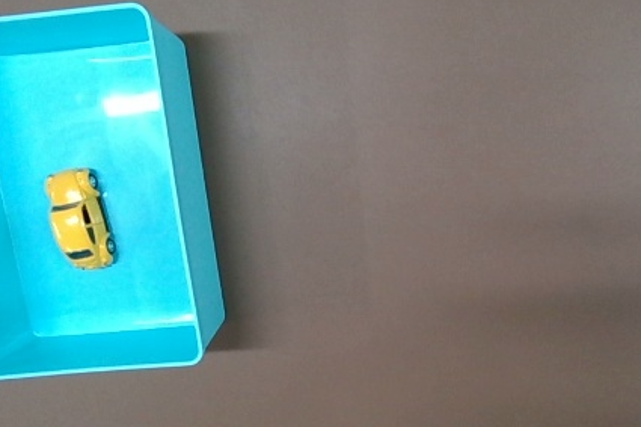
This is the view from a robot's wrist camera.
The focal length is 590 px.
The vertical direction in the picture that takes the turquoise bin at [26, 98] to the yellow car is down.
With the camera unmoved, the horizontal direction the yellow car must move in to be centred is right.
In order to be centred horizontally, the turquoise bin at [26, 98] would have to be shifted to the right.
